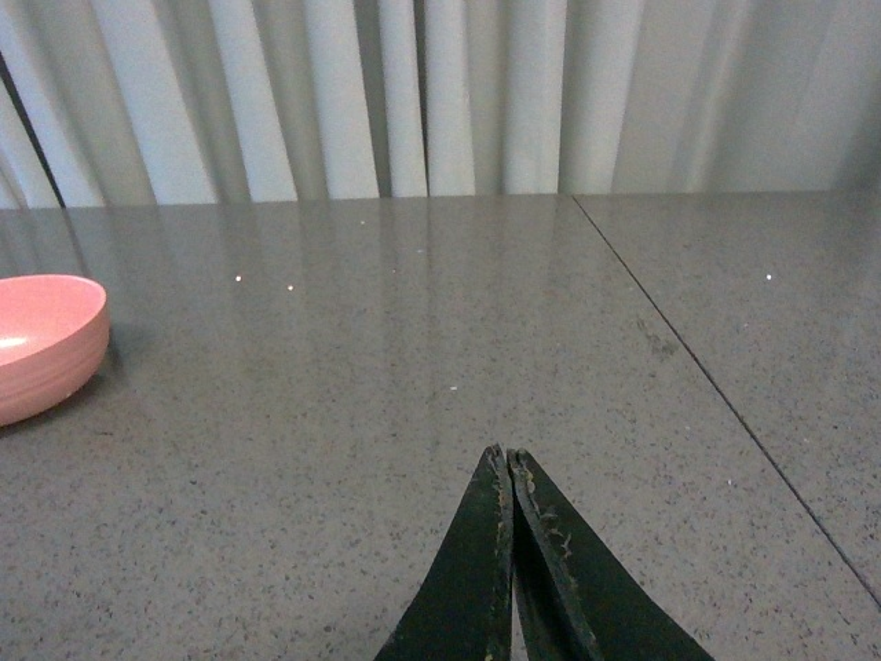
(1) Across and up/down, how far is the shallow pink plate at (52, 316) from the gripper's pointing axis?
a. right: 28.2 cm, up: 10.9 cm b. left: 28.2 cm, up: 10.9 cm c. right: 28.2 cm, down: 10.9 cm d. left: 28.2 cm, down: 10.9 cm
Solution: d
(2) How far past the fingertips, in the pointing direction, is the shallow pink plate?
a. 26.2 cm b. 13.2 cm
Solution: a
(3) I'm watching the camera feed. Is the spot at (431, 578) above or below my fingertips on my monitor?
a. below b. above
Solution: a
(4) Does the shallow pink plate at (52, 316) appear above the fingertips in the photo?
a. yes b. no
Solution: a
